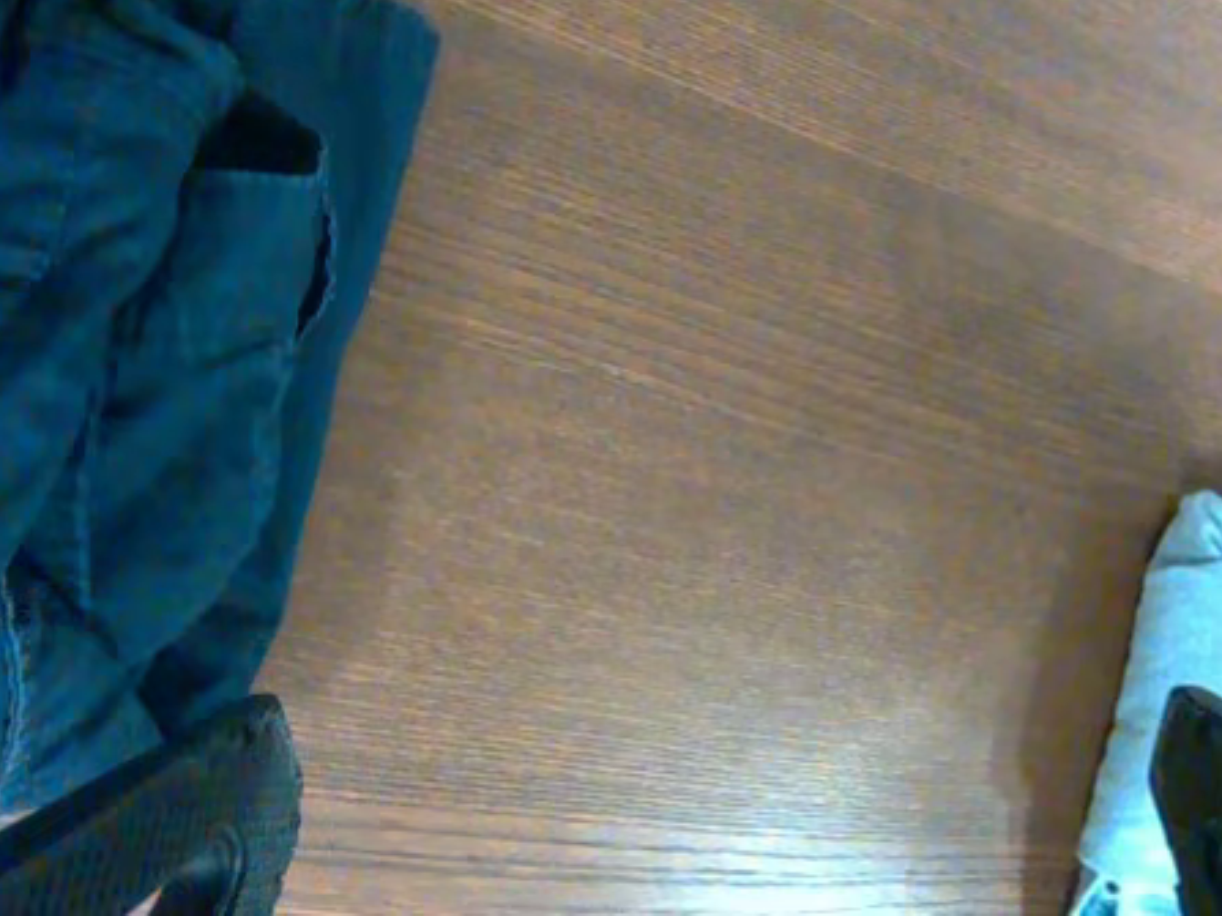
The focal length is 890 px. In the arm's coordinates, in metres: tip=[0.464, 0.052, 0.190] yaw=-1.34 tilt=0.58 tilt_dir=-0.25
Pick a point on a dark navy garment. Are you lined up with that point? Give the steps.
Dark navy garment: at (138, 94)
Going straight down, the gripper lands at: (546, 560)
Gap right in the picture ≈ -0.094 m
Gap up in the picture ≈ 0.104 m
Picture right, in the arm's axes = (cos(yaw), sin(yaw)) = (cos(-1.34), sin(-1.34)) = (0.229, -0.973)
Picture up, in the arm's axes = (-sin(yaw), cos(yaw)) = (0.973, 0.229)
Move = gap right · picture right + gap up · picture up = -0.094 · (0.229, -0.973) + 0.104 · (0.973, 0.229) = (0.080, 0.115) m
New position = tip + move = (0.464, 0.052) + (0.080, 0.115) = (0.544, 0.167) m
Length of the move = √(0.080² + 0.115²) = 0.140 m
Lined up (within 0.02 m)? 0.140 ≥ 0.02, so no
